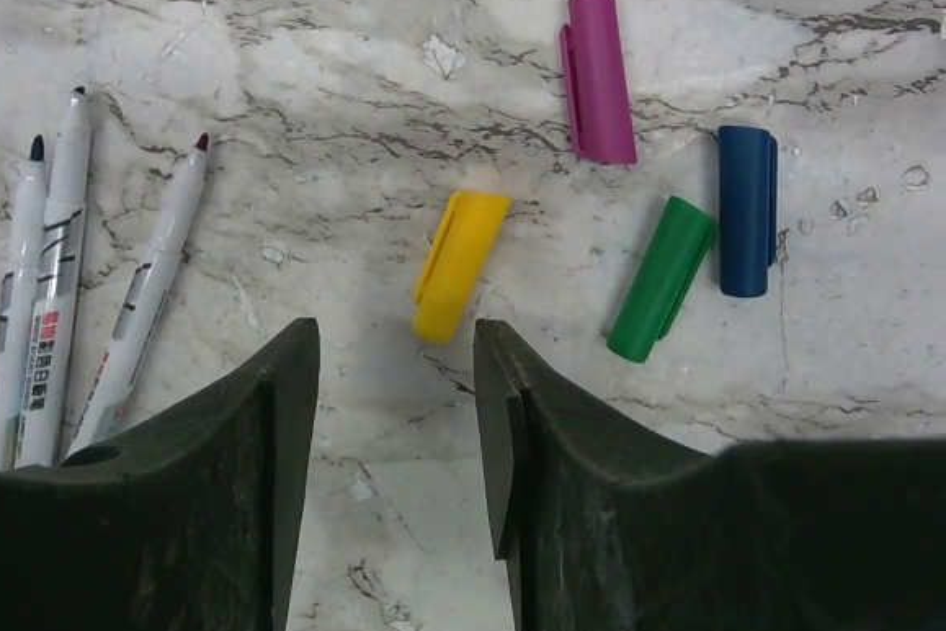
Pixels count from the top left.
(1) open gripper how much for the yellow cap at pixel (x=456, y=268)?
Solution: That'd be about 1.5cm.
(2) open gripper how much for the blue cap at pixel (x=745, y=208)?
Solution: That'd be about 1.4cm.
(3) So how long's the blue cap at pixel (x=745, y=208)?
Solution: I'd say 4.1cm.
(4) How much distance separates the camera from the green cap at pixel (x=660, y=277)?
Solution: It's 15.7cm away.
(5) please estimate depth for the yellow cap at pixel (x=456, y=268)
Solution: Close to 16.2cm.
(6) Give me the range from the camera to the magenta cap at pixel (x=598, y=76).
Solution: 15.1cm.
